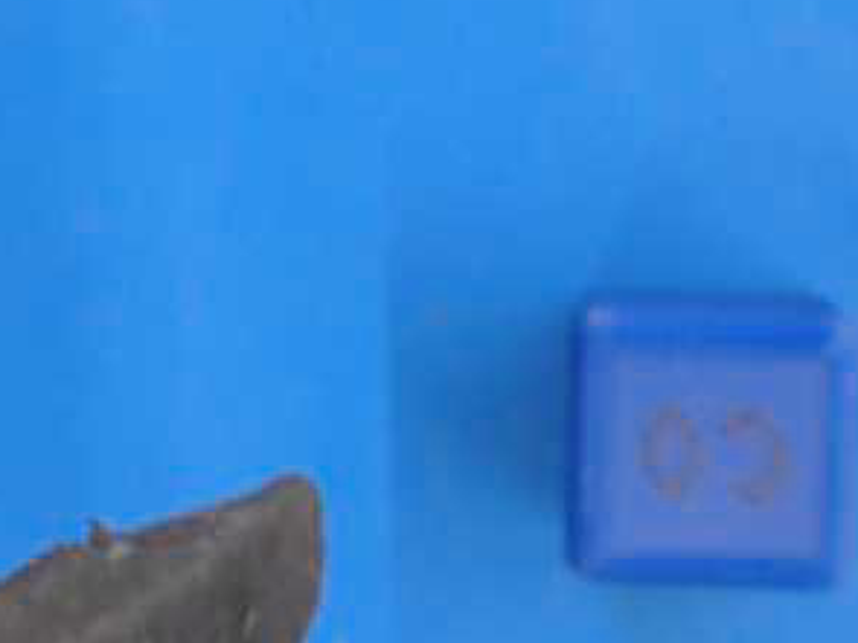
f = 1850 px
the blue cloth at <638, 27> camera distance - 30.1 centimeters
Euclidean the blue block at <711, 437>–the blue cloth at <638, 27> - 7.6 centimeters
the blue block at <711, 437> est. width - 4.0 centimeters
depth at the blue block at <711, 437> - 26.7 centimeters
